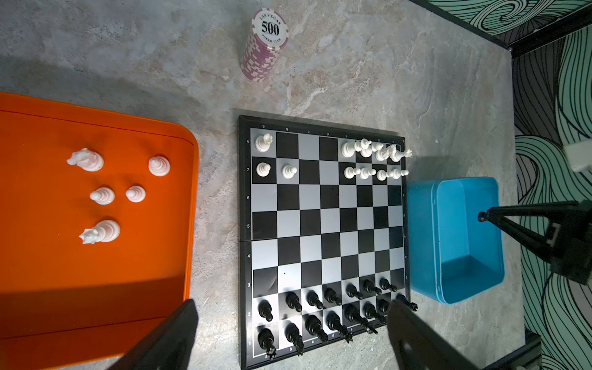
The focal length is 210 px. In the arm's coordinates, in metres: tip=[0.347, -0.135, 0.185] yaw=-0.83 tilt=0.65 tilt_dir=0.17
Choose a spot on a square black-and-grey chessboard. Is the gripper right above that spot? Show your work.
Square black-and-grey chessboard: at (323, 224)
Where the gripper would land: (235, 244)
Offset right in the picture ≈ 0.117 m
Offset up in the picture ≈ 0.019 m
Picture right, in the arm's axes = (cos(yaw), sin(yaw)) = (cos(-0.83), sin(-0.83)) = (0.675, -0.738)
Picture up, in the arm's axes = (-sin(yaw), cos(yaw)) = (0.738, 0.675)
Move = offset right × picture right + offset up × picture up = 0.117 × (0.675, -0.738) + 0.019 × (0.738, 0.675) = (0.093, -0.074) m
New position = tip + move = (0.347, -0.135) + (0.093, -0.074) = (0.440, -0.209) m
Length of the move = √(0.093² + (-0.074)²) = 0.119 m
Lined up (within 0.02 m)? 0.119 ≥ 0.02, so no
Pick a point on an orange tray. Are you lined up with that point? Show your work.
Orange tray: at (87, 297)
Where the gripper would land: (235, 244)
Offset right in the picture ≈ -0.139 m
Offset up in the picture ≈ -0.037 m
Picture right, in the arm's axes = (cos(yaw), sin(yaw)) = (cos(-0.83), sin(-0.83)) = (0.675, -0.738)
Picture up, in the arm's axes = (-sin(yaw), cos(yaw)) = (0.738, 0.675)
Move = offset right × picture right + offset up × picture up = -0.139 × (0.675, -0.738) + (-0.037) × (0.738, 0.675) = (-0.121, 0.078) m
New position = tip + move = (0.347, -0.135) + (-0.121, 0.078) = (0.226, -0.057) m
Length of the move = √((-0.121)² + 0.078²) = 0.144 m
Lined up (within 0.02 m)? 0.144 ≥ 0.02, so no
